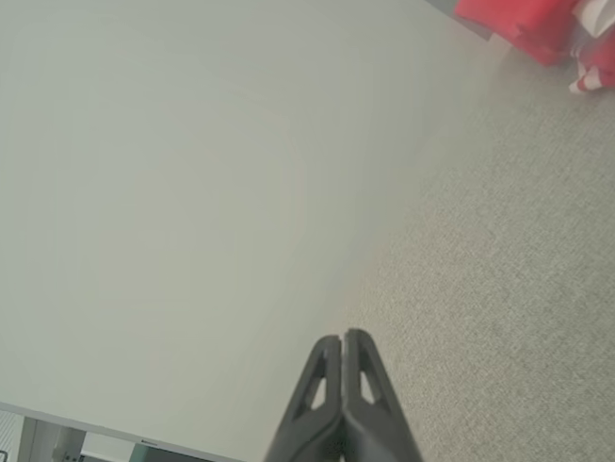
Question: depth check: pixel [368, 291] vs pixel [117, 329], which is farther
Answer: pixel [117, 329]

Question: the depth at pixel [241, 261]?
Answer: approx. 81.0 cm

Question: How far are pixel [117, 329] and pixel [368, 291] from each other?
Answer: approx. 62.3 cm

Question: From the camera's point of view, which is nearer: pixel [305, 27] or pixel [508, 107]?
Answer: pixel [508, 107]

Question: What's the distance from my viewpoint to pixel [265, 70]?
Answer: approx. 70.0 cm

